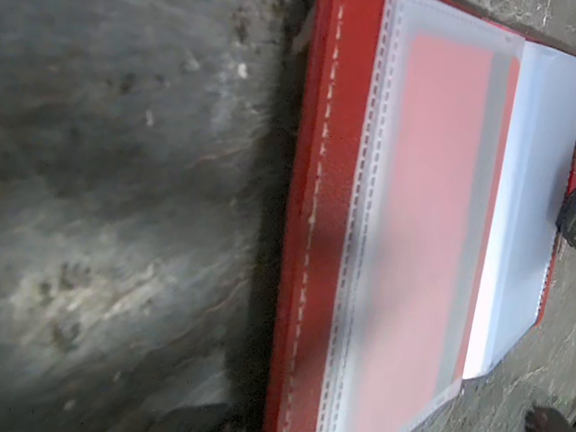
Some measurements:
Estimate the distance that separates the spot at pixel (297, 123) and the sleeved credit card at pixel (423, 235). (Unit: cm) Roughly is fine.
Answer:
They're about 4 centimetres apart.
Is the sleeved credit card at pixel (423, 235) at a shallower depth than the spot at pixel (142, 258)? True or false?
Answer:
False.
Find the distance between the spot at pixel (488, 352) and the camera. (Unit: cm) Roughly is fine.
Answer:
The camera is 16 centimetres from the spot at pixel (488, 352).
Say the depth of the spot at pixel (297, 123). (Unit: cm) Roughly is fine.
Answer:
Close to 9 centimetres.
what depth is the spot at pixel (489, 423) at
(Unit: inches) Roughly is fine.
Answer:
That's 9 inches.
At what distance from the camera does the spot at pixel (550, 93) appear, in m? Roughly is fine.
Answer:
It's 0.15 metres away.
